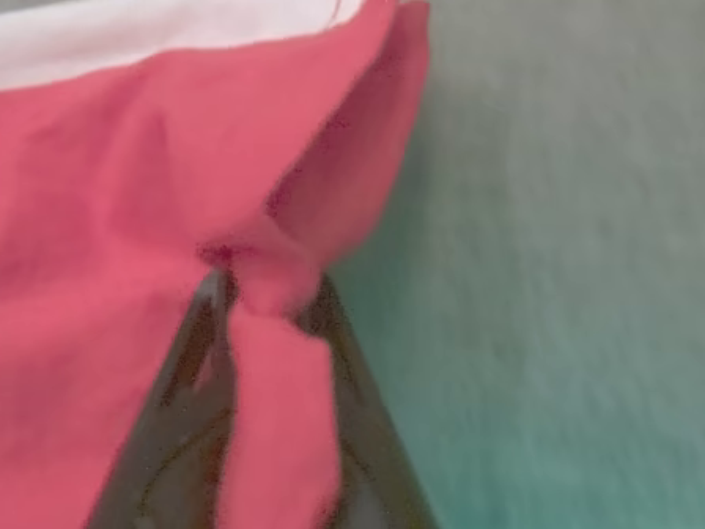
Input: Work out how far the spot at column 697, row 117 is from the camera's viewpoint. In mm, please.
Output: 137
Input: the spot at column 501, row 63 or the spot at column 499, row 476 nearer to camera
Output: spot at column 499, row 476
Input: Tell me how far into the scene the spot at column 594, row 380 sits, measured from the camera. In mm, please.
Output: 117
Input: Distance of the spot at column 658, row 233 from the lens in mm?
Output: 127
